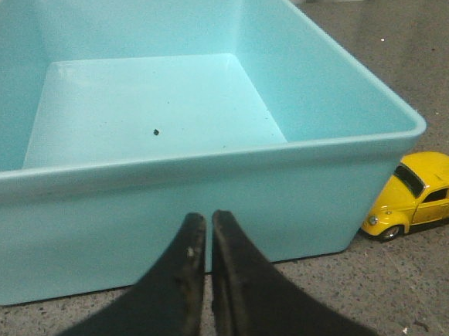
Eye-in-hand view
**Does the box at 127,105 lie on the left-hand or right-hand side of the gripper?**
left

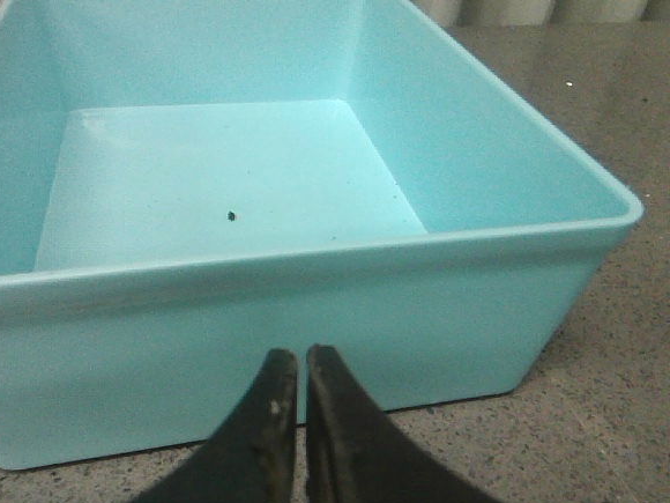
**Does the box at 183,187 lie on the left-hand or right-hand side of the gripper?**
left

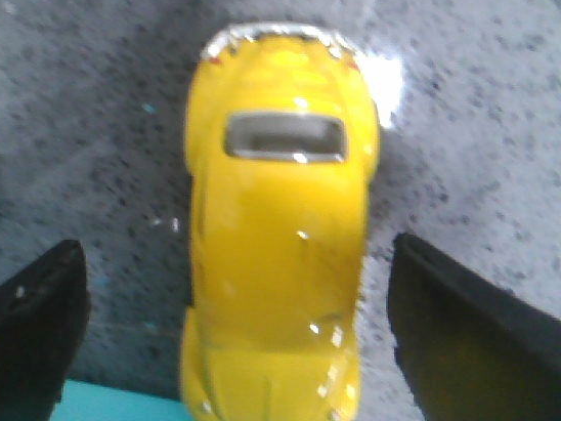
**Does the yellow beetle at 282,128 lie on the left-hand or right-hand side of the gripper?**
right

